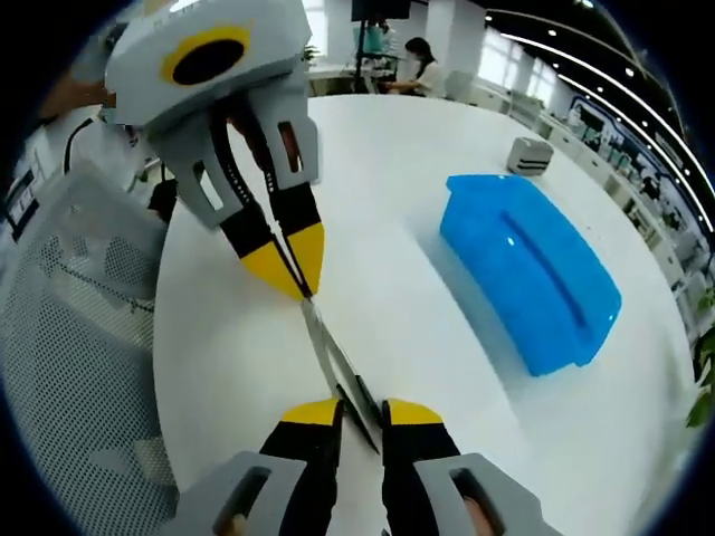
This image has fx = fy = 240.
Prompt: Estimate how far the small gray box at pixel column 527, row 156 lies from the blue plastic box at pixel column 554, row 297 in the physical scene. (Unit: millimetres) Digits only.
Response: 258

